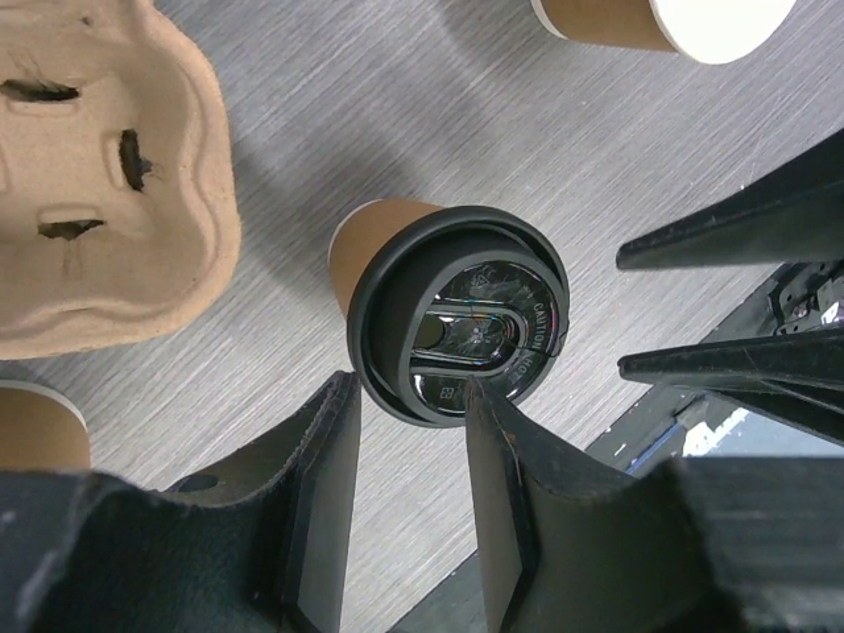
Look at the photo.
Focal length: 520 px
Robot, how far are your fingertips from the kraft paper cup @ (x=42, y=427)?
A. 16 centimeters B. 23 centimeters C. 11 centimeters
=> A. 16 centimeters
